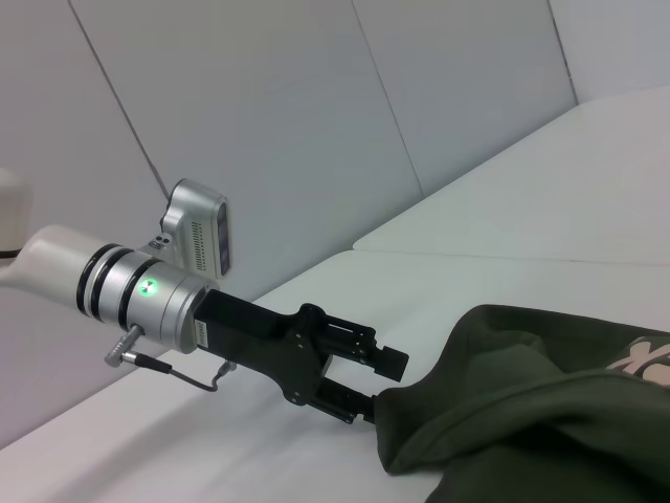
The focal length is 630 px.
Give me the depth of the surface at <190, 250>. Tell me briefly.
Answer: Around 54.2cm.
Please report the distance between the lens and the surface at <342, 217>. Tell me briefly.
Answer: Somewhere near 97.6cm.
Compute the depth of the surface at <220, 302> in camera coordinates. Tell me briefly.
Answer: Close to 46.6cm.
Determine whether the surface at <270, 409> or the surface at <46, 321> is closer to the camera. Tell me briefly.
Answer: Pretty sure it's the surface at <270, 409>.
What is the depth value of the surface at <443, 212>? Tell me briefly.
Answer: It's 93.4cm away.
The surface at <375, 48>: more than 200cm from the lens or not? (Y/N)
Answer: N
